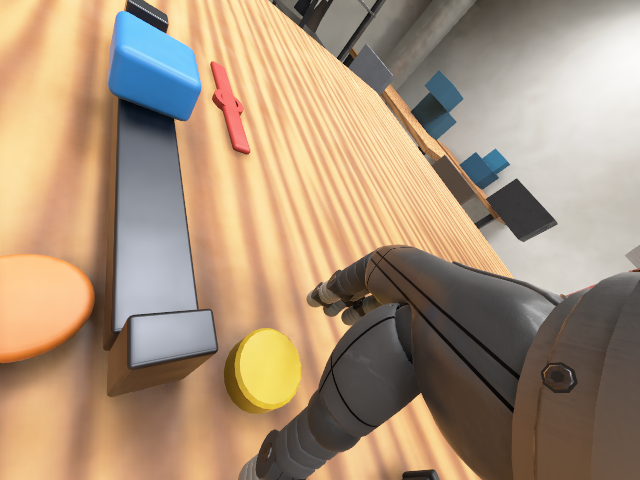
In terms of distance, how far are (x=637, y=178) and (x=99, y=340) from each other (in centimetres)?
349.9

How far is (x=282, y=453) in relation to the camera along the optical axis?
86mm

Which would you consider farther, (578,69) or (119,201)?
(578,69)

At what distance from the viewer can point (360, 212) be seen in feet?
1.28

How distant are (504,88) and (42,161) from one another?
12.982 feet

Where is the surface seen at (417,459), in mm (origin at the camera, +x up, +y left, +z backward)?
(-166, -74, -201)

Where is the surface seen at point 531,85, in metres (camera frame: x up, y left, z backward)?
(1.629, -2.230, -2.798)

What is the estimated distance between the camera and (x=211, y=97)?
1.012 feet

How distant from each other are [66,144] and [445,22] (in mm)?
3841

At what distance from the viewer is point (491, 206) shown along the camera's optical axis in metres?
2.39

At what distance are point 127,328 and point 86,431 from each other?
0.166ft

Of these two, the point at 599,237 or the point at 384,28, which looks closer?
the point at 599,237

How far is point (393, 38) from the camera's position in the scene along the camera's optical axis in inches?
131.63

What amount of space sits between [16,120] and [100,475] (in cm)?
19.4

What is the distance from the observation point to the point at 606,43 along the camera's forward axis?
2.42m

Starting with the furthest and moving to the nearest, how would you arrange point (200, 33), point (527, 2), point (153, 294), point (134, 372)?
point (527, 2) → point (200, 33) → point (153, 294) → point (134, 372)

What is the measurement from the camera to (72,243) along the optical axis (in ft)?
0.46

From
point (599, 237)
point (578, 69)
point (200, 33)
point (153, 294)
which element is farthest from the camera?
point (578, 69)

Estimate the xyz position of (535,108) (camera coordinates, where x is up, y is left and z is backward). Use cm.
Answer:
(136.5, -223.7, -275.4)

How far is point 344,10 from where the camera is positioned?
9.543 feet

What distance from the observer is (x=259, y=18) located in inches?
26.19

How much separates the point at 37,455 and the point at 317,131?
1.541 ft

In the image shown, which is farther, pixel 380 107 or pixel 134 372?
pixel 380 107
